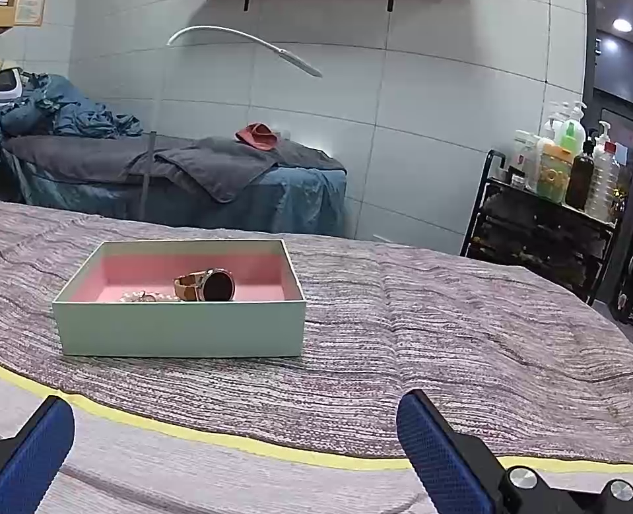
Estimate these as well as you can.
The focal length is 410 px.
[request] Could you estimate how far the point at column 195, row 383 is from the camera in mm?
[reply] 272mm
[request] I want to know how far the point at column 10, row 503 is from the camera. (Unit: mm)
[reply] 54mm
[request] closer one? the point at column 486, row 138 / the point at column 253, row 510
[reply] the point at column 253, row 510
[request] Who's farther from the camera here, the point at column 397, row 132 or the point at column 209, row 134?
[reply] the point at column 209, row 134
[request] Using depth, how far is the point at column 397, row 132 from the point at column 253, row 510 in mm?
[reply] 1430mm
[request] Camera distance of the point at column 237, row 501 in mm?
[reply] 176mm
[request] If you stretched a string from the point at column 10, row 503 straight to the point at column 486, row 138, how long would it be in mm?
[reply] 1467mm
